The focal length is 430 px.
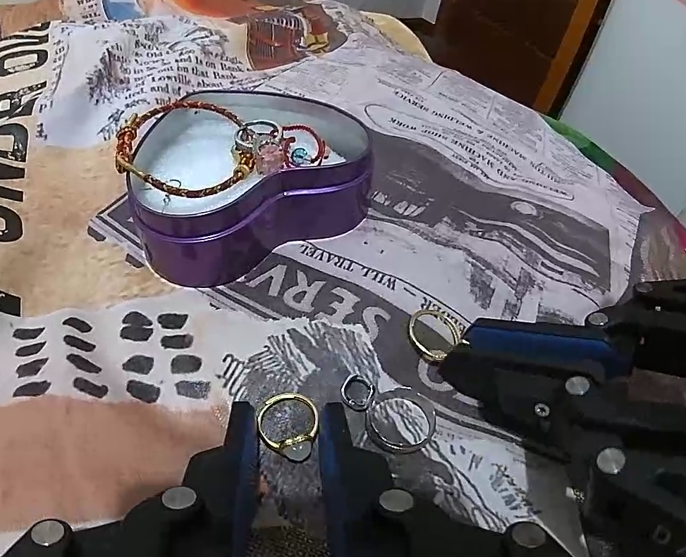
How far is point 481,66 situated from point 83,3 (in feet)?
6.011

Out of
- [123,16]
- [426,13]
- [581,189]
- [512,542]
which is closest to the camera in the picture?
[512,542]

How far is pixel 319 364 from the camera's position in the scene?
0.138m

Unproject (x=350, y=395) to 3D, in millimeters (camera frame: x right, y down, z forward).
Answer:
(3, 36, 132)

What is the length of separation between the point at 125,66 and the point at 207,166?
0.145 m

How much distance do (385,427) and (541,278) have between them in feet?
0.309

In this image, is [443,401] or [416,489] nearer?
[416,489]

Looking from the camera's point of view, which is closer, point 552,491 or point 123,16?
point 552,491

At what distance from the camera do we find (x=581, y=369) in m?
0.107

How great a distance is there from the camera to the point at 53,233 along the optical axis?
0.508ft

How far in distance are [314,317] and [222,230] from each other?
4.3 cm

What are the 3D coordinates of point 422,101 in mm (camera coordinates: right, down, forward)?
(55, -118, 271)

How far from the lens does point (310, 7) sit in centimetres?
42.6

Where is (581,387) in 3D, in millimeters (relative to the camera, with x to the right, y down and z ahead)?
(65, 28, 101)

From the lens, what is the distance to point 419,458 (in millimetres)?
120

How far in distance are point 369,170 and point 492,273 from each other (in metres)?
0.065

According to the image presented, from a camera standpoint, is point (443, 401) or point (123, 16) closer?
point (443, 401)

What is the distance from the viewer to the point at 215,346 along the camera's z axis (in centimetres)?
13.7

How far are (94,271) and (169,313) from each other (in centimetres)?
3.9

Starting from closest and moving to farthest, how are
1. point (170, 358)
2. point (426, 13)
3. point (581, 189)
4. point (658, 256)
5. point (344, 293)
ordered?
1. point (170, 358)
2. point (344, 293)
3. point (658, 256)
4. point (581, 189)
5. point (426, 13)

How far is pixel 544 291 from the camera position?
165 mm

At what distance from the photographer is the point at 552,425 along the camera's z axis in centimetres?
10.0

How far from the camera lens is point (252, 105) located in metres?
0.193
